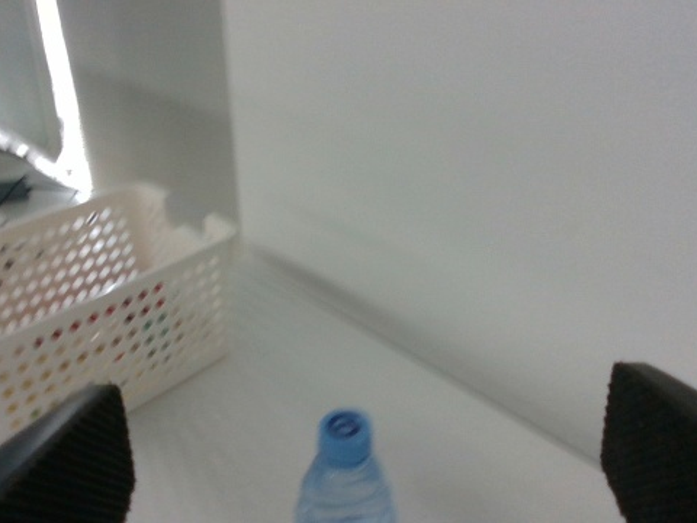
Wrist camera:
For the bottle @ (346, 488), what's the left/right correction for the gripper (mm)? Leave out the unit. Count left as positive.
4
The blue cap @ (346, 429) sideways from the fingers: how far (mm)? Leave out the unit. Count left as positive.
4
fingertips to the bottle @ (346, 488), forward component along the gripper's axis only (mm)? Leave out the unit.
219
